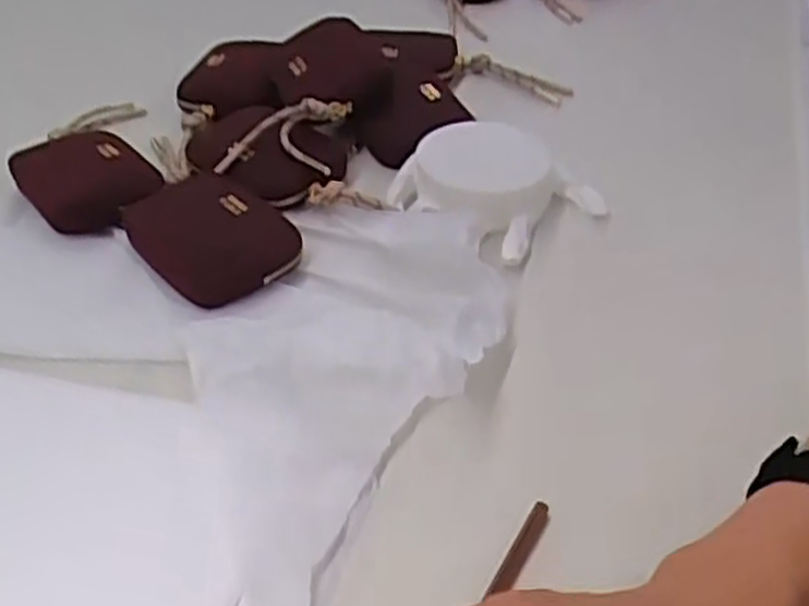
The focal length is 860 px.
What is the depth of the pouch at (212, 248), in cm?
56.4
